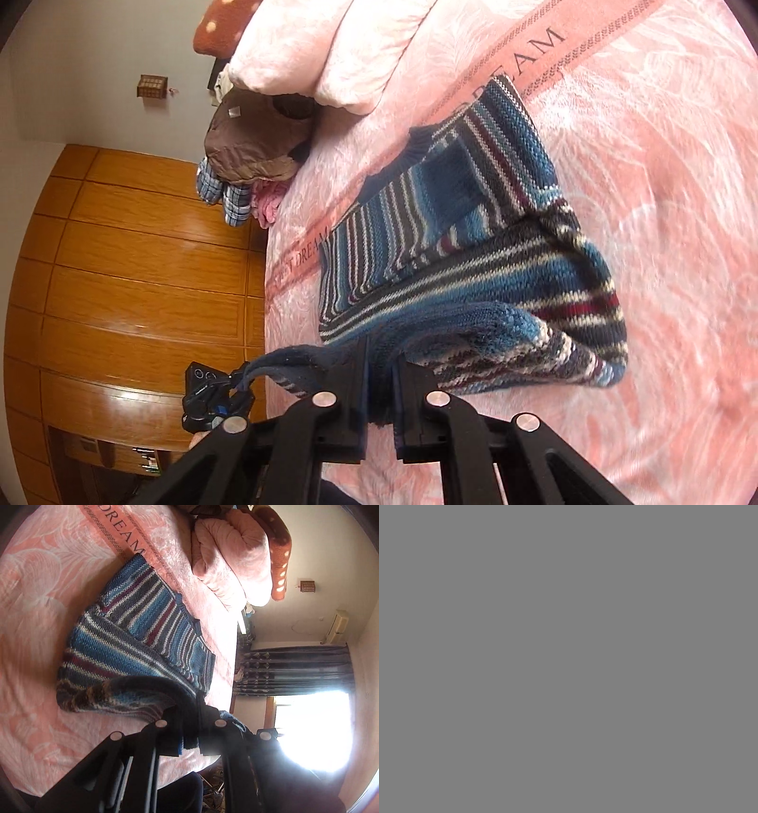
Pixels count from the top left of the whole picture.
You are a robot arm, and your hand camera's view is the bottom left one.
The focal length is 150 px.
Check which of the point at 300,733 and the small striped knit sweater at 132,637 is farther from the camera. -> point at 300,733
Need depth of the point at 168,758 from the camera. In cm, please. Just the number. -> 35.5
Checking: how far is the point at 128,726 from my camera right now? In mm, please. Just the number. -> 251
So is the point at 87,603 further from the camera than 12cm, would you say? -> yes
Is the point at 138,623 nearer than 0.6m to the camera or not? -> yes
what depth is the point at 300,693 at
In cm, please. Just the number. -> 209.0
